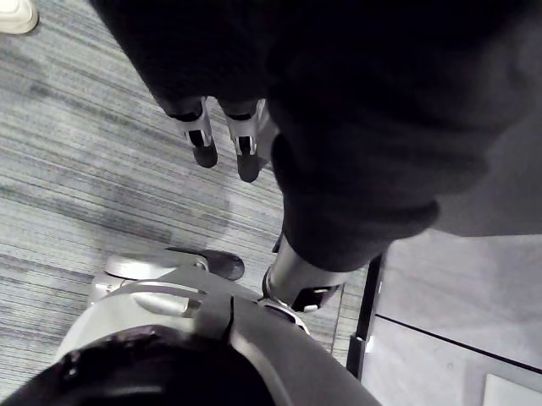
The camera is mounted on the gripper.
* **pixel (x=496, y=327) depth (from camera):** 44.3 centimeters
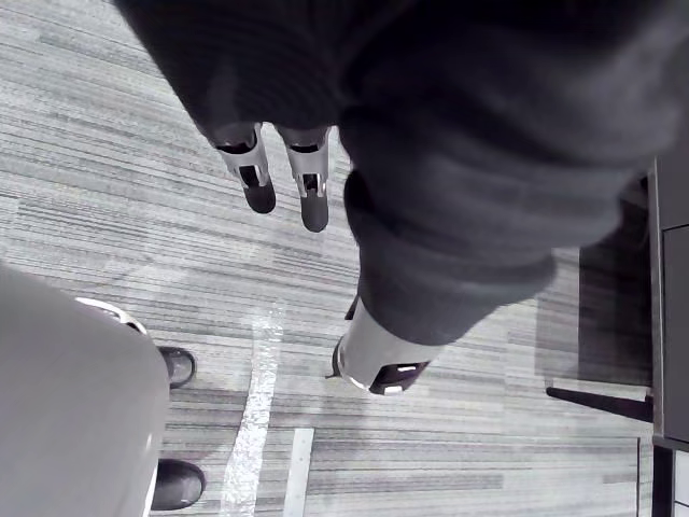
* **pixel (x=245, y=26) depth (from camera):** 6.3 centimeters
